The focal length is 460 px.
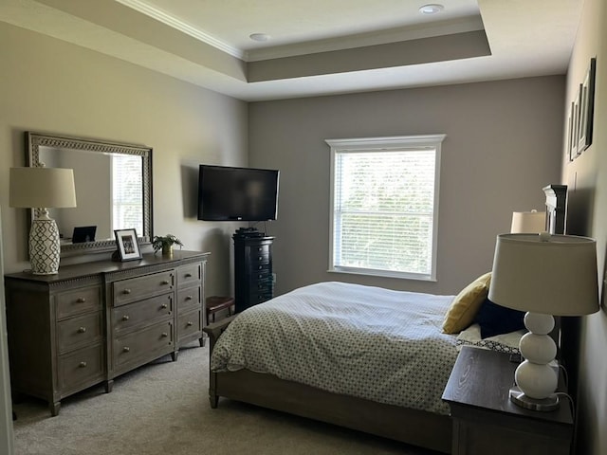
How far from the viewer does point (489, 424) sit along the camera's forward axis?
1729 mm

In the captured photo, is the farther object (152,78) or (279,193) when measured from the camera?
(279,193)

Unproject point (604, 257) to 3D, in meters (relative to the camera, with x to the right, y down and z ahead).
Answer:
(1.06, 0.11, 1.61)

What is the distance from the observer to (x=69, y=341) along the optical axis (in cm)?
317

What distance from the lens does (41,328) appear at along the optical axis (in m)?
3.07

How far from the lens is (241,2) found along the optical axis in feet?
11.3

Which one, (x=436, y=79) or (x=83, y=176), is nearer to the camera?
(x=83, y=176)

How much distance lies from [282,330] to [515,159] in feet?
10.1

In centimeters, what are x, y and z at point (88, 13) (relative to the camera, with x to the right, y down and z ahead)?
(-148, -147, 314)

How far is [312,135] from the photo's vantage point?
5.54m

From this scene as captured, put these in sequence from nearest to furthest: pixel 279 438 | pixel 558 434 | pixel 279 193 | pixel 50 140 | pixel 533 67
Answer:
pixel 558 434 < pixel 279 438 < pixel 50 140 < pixel 533 67 < pixel 279 193

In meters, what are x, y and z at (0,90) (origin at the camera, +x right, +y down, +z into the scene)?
(-2.10, -0.95, 3.16)

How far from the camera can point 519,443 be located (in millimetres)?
1726

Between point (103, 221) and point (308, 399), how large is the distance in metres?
2.32

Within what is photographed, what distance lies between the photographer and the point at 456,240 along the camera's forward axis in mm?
4859

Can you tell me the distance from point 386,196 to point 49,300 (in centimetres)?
353

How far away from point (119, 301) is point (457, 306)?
8.07ft

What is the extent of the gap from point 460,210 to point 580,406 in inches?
119

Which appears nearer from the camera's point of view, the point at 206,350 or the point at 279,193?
the point at 206,350

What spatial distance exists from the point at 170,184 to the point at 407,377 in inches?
124

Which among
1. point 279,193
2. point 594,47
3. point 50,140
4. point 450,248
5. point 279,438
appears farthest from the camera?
point 279,193

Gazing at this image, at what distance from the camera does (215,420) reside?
10.0ft

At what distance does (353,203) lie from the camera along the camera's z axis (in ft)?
17.8
